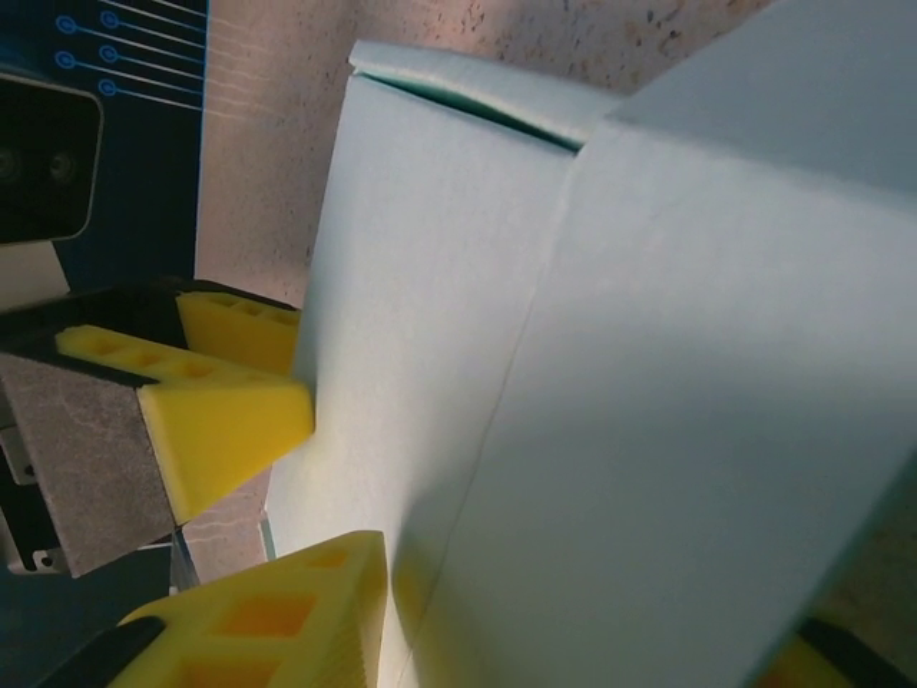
* **end effector tip to the paper box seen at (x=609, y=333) distance:** 0.05 m
